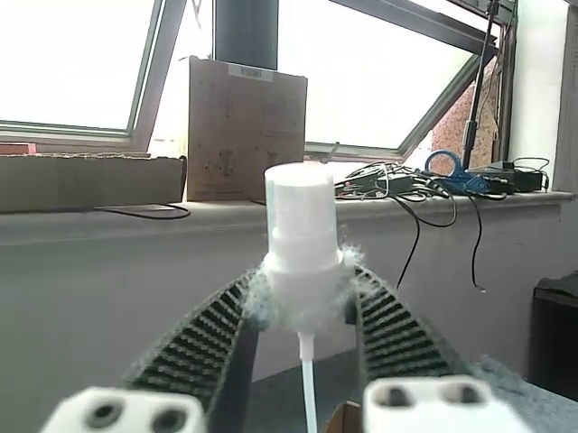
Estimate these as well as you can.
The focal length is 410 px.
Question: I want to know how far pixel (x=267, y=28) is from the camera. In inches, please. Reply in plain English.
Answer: It's 23.6 in away.

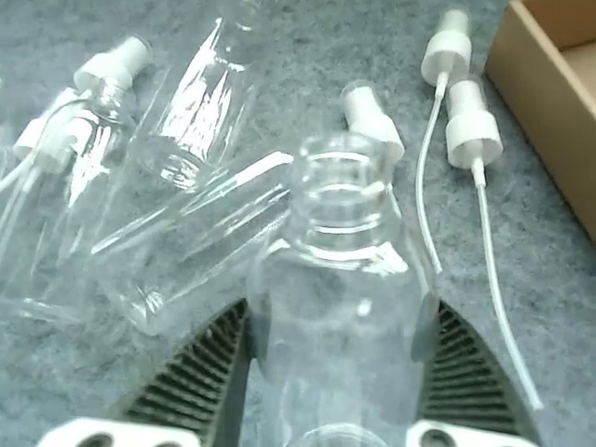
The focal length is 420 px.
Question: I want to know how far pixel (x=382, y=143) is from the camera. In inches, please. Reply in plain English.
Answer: It's 7.2 in away.

